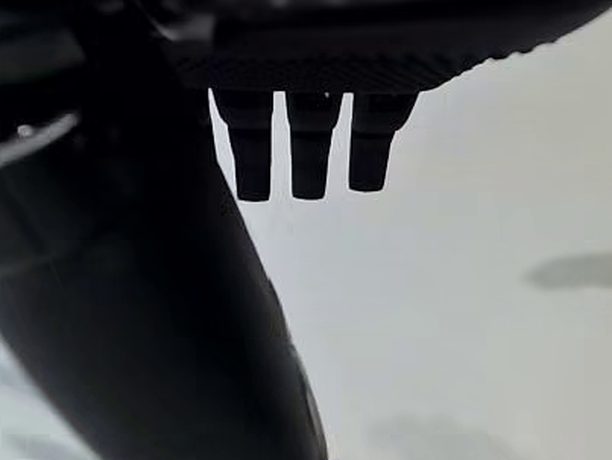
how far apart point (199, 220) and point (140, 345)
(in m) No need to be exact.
0.02 metres
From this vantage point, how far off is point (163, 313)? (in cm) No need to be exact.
7 centimetres
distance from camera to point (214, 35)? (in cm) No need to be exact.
6 centimetres
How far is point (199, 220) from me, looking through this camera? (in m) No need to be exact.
0.07 metres
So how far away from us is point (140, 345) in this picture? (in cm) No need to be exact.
7 centimetres
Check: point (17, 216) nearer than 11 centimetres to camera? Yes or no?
Yes
